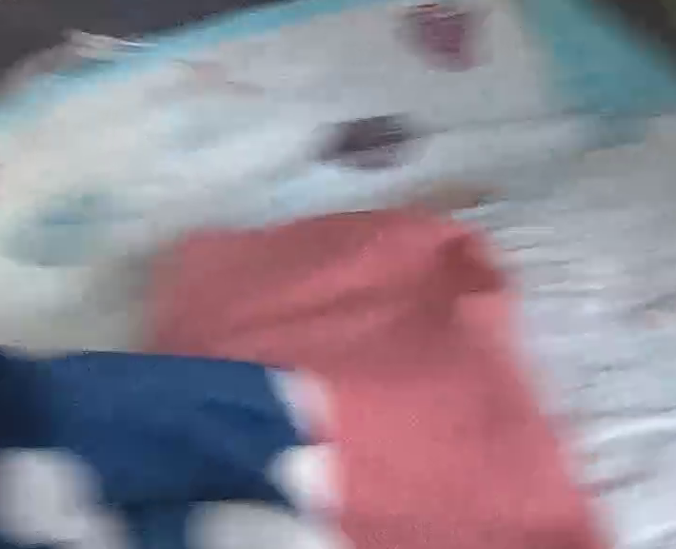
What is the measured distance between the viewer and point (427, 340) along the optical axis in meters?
0.237

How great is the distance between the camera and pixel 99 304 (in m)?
0.452

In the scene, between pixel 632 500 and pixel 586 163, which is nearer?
pixel 632 500

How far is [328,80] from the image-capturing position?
590mm

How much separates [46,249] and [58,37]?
1.046 feet

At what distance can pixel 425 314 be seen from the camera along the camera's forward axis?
9.68 inches

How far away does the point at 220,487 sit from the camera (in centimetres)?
18.7

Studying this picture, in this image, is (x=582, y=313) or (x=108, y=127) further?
(x=108, y=127)

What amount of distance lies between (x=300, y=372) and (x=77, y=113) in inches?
18.97

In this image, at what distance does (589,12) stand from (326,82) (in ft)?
1.112

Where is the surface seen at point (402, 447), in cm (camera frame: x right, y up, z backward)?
(2.4, -6.4, -21.2)

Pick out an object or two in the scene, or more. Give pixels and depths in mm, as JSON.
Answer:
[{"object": "folded red garment", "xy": [391, 404], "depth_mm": 222}]

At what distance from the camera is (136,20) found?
0.637m

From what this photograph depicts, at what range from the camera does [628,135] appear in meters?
0.532

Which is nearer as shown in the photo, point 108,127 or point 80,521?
point 80,521

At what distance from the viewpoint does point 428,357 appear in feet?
0.759

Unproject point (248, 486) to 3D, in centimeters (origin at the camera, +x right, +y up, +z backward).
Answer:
(-3.0, -7.2, -18.8)

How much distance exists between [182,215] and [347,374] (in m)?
0.331
